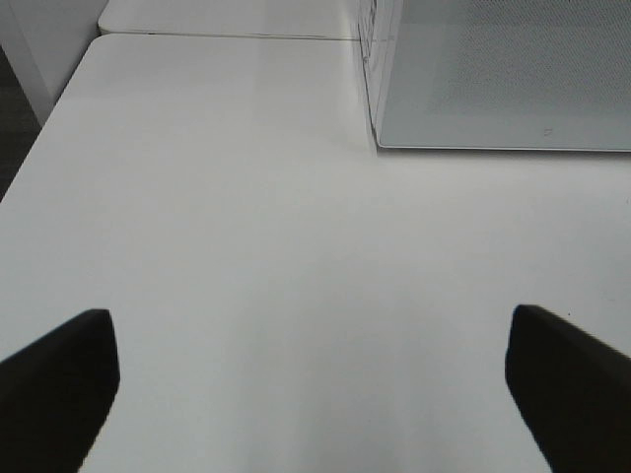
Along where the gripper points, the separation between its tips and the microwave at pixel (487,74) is 37.5 cm.
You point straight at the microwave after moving 16.9 cm right and 3.3 cm up.
